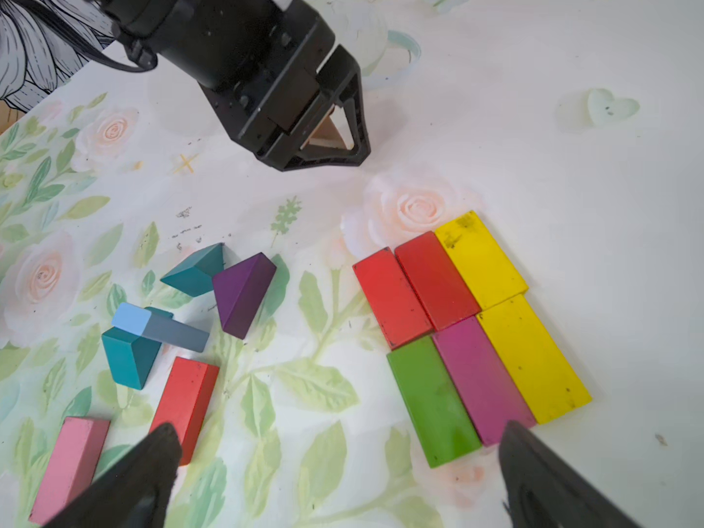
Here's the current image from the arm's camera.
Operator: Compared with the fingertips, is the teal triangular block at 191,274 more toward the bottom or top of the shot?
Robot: top
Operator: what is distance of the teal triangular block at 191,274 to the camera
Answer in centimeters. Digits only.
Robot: 24.3
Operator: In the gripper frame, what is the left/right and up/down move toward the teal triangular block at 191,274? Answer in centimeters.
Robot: left 11.0 / down 3.7
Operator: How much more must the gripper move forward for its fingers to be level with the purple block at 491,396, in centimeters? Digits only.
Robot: 6.5
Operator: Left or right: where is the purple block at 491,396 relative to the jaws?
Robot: right
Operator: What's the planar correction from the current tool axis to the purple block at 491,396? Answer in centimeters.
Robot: right 8.3 / down 6.0
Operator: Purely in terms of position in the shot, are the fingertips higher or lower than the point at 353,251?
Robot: lower
